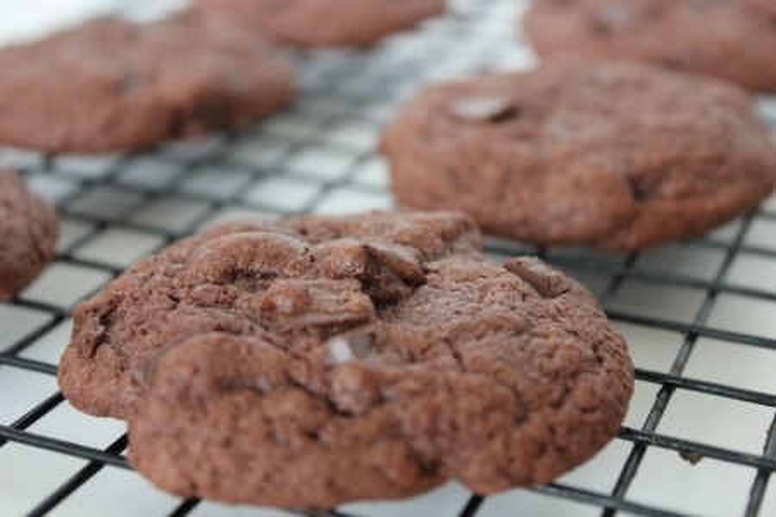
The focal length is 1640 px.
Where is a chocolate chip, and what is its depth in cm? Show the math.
Pixel: (316, 304)
Opposite edges: (261, 304), (373, 305)
Span in the image = √((373 - 261)² + (305 - 304)²) = 112 px
Physical span ≈ 1.6 cm
Depth = focal length · physical span / span in the image = 1640 · 1.6 / 112 = 23.4 cm
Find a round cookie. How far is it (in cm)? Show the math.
Pixel: (345, 362)
Opposite edges: (66, 357), (630, 367)
Span in the image = √((630 - 66)² + (367 - 357)²) = 564 px
Physical span ≈ 7.7 cm
Depth = focal length · physical span / span in the image = 1640 · 7.7 / 564 = 22.4 cm
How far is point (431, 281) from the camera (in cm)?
24.2
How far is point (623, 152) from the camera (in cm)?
29.0
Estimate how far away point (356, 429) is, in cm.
21.1
